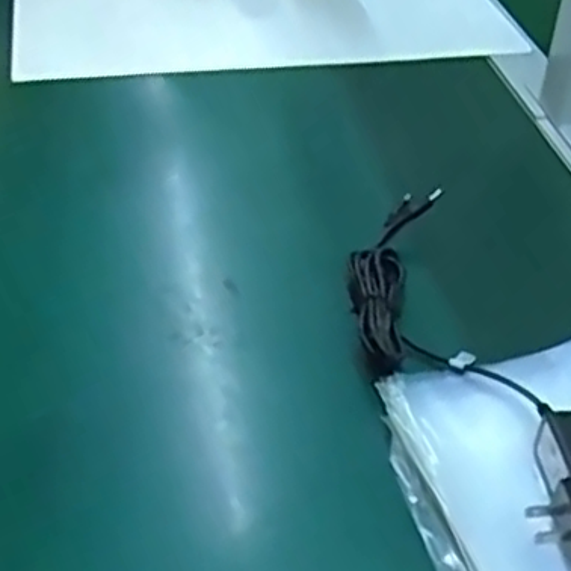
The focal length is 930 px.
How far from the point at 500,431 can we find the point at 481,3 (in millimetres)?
599

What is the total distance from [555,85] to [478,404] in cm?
31.0

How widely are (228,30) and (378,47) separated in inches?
6.10

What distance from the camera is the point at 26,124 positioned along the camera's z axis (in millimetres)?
701

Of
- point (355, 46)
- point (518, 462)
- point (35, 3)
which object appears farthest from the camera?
point (355, 46)

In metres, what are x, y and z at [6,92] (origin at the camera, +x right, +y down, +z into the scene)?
(-0.203, -0.141, 0.690)

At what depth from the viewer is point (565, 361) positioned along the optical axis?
1.580 ft

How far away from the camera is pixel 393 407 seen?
1.467 ft

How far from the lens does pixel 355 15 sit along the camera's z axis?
87.3 cm

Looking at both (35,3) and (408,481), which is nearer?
(408,481)

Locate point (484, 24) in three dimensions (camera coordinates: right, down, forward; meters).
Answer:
(0.203, -0.267, 0.928)

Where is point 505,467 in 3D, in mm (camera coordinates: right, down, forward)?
(101, 83, 428)

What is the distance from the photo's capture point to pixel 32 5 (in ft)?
2.642

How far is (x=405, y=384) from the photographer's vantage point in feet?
1.513

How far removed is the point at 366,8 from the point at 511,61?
17.6cm

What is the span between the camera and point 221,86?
2.353ft

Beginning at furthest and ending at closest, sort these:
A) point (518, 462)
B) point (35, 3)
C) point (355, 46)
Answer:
point (355, 46), point (35, 3), point (518, 462)

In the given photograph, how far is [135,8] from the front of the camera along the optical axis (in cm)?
82.1

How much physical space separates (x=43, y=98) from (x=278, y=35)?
254 mm

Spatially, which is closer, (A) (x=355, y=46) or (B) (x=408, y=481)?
(B) (x=408, y=481)

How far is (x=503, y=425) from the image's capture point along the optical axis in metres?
0.450
